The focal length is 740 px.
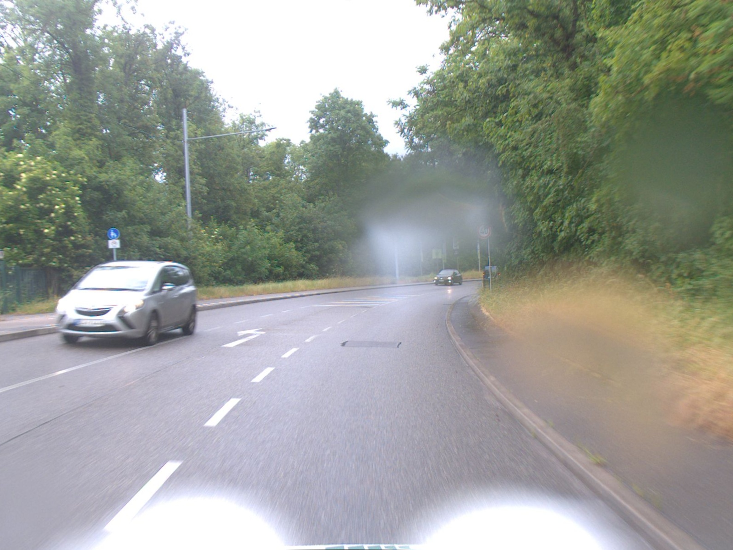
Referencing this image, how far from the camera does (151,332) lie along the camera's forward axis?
1478 cm

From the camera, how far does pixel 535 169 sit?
19.4 meters

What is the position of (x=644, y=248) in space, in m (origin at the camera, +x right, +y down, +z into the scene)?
(4.85, -0.44, 13.06)

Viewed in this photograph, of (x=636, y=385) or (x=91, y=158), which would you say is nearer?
(x=636, y=385)

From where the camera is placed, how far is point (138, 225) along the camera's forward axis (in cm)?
3526

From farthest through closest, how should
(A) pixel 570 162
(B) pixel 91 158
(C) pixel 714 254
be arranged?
(B) pixel 91 158 > (A) pixel 570 162 > (C) pixel 714 254

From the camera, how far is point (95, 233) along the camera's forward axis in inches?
1223

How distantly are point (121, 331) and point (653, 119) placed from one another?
403 inches

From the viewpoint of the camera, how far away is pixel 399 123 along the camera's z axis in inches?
900

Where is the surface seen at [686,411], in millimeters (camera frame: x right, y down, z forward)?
(2887, 1174, 6766)

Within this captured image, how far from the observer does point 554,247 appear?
2313cm

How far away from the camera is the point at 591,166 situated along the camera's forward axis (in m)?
15.3

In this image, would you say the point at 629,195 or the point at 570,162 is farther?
the point at 570,162

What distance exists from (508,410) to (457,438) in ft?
5.91

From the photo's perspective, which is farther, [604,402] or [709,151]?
[709,151]

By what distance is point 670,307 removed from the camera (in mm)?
9938

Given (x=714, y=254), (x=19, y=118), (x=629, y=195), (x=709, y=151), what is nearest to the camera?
(x=709, y=151)

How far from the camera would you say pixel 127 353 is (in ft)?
45.5

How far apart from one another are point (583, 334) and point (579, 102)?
21.5 feet

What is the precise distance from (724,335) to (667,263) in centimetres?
620

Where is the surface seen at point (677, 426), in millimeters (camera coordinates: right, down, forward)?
(2742, 1276, 6616)

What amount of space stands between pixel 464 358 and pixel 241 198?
5170 cm

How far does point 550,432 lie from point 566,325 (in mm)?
6500
